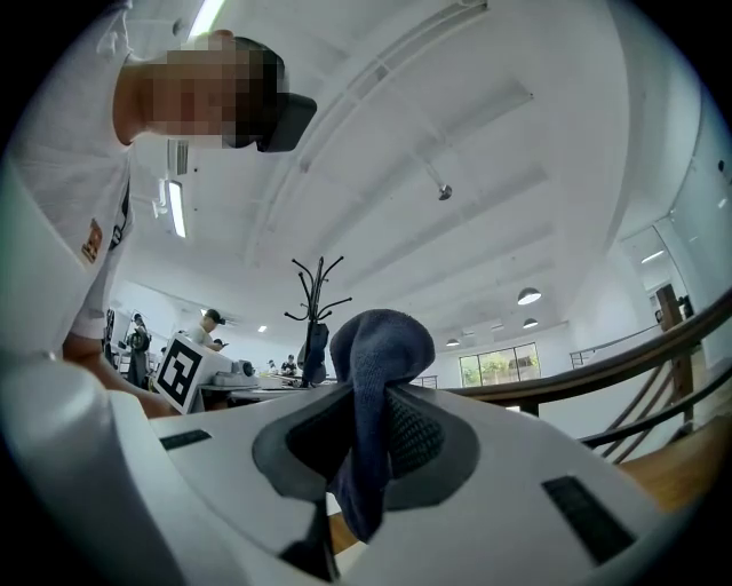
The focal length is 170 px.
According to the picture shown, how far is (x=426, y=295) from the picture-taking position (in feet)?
20.240

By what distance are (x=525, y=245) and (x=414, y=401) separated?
6.195 meters

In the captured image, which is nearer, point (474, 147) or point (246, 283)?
point (474, 147)

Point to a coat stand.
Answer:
(316,303)

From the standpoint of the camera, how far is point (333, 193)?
324.2cm

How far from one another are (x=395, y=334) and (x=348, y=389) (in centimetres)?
4.4

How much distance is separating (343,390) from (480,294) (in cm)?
707.9

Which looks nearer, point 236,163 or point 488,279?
point 236,163

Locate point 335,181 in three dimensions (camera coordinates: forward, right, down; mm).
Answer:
(3018, -648, -2207)

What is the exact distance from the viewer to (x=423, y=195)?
3317mm

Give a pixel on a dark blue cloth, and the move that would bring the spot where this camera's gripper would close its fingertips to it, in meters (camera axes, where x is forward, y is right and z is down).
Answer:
[376,350], offset (-0.003, 0.012, -0.018)

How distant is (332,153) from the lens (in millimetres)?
2547

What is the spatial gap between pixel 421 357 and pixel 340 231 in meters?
4.351

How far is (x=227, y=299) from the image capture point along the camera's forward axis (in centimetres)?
543.7

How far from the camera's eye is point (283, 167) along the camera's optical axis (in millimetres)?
2584

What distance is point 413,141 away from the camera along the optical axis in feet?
7.975

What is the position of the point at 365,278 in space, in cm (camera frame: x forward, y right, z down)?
(568.6, -11.2, -50.8)

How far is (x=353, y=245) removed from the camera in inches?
177.50

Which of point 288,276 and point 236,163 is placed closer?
point 236,163
